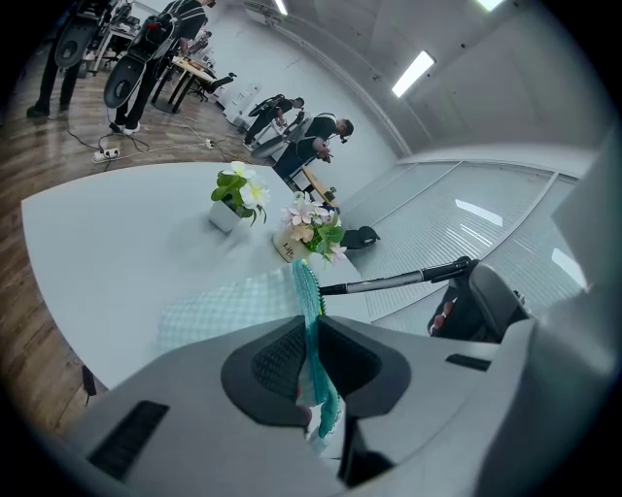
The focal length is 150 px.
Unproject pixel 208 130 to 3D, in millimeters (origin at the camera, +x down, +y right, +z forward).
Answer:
(-1979, -1731, 1835)

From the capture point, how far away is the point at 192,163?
31.9cm

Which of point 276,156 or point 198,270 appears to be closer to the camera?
point 198,270

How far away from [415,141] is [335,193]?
2218mm

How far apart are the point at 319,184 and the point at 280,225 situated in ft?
6.130

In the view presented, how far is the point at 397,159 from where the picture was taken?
296.2 cm

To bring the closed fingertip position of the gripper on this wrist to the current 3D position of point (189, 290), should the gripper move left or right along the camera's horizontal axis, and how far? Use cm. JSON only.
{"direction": "left", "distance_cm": 19.5}

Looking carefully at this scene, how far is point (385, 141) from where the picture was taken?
2.833m

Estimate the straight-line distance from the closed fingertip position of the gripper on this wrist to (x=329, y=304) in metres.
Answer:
0.419

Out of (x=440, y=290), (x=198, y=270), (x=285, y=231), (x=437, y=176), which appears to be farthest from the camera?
(x=437, y=176)

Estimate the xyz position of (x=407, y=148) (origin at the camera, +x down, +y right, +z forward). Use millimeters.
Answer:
(-2204, 2216, 2588)

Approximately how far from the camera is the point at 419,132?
2170 millimetres

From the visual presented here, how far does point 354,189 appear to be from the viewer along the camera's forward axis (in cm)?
335.9

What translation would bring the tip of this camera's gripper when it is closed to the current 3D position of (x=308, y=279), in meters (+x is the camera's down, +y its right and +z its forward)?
(-0.023, -0.009, 0.018)

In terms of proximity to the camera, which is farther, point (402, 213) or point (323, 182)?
point (323, 182)

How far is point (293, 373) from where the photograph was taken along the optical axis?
0.081m

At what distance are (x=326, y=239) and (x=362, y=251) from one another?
1.072 m

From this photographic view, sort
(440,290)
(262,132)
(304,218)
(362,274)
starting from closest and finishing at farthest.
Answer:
(304,218)
(440,290)
(362,274)
(262,132)

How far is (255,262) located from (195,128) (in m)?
2.771

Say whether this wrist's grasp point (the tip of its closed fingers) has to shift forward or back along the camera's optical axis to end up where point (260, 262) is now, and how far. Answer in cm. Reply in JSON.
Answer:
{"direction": "forward", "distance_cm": 24.4}

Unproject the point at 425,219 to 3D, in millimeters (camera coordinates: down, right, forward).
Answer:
(-210, 946, 1011)

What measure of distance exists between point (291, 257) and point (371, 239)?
102.5cm

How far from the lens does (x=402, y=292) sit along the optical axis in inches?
27.87

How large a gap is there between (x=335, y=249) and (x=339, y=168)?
3430 mm

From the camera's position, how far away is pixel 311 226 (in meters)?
0.389

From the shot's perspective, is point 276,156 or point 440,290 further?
point 276,156

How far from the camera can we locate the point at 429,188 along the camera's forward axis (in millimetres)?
1279
